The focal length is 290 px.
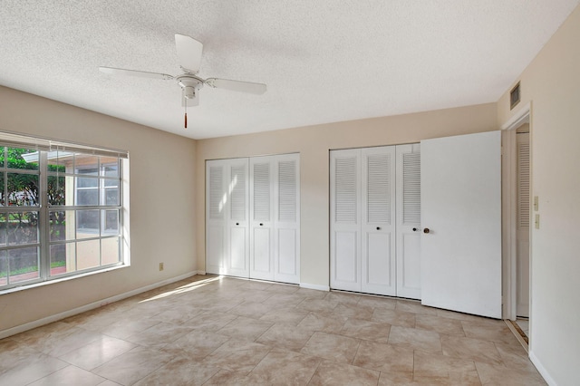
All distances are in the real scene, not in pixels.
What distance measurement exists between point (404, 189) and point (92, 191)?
402 centimetres

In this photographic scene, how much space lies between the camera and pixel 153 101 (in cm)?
318

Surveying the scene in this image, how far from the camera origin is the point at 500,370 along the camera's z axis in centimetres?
222

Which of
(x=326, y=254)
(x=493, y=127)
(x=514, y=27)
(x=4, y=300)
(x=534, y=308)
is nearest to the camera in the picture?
(x=514, y=27)

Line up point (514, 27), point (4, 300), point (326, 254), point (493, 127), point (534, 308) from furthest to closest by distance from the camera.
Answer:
point (326, 254)
point (493, 127)
point (4, 300)
point (534, 308)
point (514, 27)

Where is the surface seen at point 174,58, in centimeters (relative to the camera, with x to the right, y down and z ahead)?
(-90, -105, 224)

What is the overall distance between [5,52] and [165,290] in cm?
327

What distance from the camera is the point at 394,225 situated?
149 inches

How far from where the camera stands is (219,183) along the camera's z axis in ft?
16.5

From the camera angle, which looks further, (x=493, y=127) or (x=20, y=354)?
(x=493, y=127)

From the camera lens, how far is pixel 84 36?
1948mm

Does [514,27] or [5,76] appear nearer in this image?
[514,27]

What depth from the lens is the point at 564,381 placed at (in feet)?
5.98

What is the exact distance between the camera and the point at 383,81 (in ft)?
8.86

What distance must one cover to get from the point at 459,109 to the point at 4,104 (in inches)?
192

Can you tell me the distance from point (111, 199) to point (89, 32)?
257 cm

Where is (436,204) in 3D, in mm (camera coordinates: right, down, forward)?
(1735, 134, 3402)

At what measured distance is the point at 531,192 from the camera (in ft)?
7.63

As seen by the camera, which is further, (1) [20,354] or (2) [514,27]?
(1) [20,354]

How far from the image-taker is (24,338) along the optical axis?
2758mm

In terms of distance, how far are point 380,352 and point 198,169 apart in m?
4.06

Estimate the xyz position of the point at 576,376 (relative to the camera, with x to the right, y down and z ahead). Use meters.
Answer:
(1.69, 1.08, 1.69)

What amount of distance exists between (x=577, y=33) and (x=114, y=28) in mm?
2828
